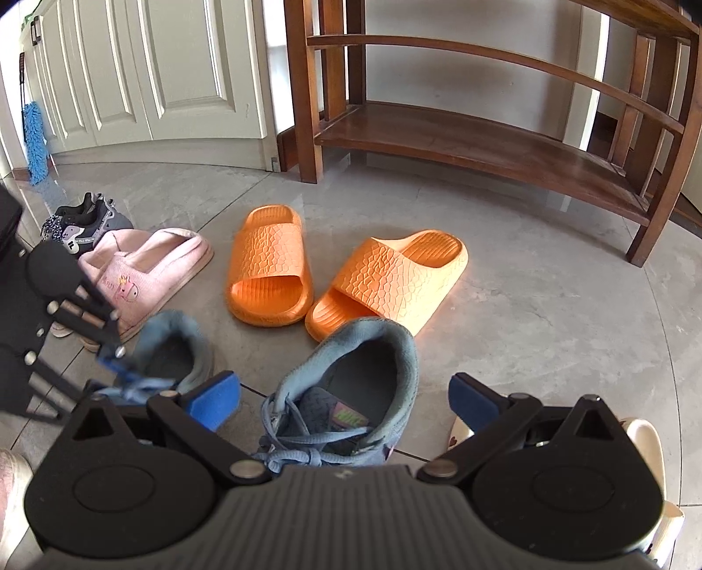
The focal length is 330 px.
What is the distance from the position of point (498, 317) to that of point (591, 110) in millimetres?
643

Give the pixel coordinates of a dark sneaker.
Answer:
[84, 224]

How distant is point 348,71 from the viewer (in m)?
0.640

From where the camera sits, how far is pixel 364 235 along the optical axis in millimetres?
476

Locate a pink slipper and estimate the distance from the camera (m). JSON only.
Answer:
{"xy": [149, 272], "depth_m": 0.371}

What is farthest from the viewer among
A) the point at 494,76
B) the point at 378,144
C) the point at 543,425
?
the point at 494,76

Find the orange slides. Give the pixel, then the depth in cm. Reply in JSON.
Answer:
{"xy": [347, 272], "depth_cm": 34.0}

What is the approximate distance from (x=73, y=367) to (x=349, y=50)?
0.813 meters

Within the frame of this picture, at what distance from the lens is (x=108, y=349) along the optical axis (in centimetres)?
17.0

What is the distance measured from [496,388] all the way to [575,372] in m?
0.110

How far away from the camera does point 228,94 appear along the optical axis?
0.535m

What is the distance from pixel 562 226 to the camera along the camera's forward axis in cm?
50.4

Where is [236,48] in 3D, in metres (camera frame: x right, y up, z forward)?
(-0.204, 0.456, 0.450)

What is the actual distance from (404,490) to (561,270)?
0.494m

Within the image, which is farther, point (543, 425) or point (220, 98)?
point (220, 98)

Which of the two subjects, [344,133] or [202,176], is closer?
[344,133]

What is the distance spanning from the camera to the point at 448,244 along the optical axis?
417 millimetres

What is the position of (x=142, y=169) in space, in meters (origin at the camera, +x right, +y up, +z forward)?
(-0.588, 0.364, 0.758)

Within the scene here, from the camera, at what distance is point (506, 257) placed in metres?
0.438

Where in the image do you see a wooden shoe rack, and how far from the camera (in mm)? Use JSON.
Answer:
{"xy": [483, 140], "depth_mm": 525}

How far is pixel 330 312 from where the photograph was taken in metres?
0.340
